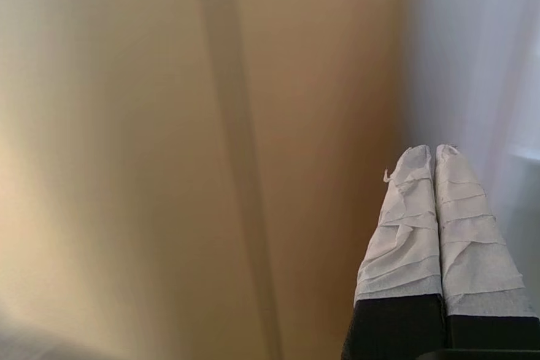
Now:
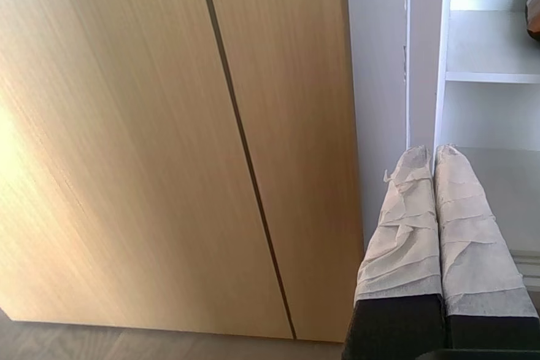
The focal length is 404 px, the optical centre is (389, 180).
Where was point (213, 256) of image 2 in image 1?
[204, 320]
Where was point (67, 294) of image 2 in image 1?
[53, 315]
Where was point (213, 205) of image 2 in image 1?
[207, 271]
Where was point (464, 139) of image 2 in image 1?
[519, 196]
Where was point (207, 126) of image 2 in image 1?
[207, 190]
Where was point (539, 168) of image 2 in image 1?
out of view
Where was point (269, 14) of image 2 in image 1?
[295, 74]
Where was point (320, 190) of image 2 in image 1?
[334, 284]
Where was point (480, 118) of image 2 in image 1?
out of view
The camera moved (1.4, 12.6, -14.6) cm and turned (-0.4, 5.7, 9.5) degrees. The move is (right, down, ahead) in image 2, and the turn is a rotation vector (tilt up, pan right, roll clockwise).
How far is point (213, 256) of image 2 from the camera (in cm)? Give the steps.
Same point in image 1: (204, 320)
Lens distortion: small
Corrected for the turn = (204, 320) rotated by (0.4, -5.7, -9.5) degrees = (181, 357)
Parallax in y = 357 − 256 = 101 px
Pixels from centre = 357 − 180 = 177 px
Depth = (focal length × move down − pixels from centre × move ahead) ÷ parallax = (404 × 12.6 − 177 × (-14.6)) ÷ 101 = (5090.4 − (-2584.2)) ÷ 101 = 7674.6 ÷ 101 = 76.0 cm
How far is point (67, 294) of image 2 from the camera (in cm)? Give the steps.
Same point in image 1: (53, 315)
Lens distortion: small
Corrected for the turn = (53, 315) rotated by (0.4, -5.7, -9.5) degrees = (10, 386)
Parallax in y = 386 − 294 = 92 px
Pixels from centre = 386 − 180 = 206 px
Depth = (focal length × move down − pixels from centre × move ahead) ÷ parallax = (404 × 12.6 − 206 × (-14.6)) ÷ 92 = (5090.4 − (-3007.6)) ÷ 92 = 8098 ÷ 92 = 88.0 cm
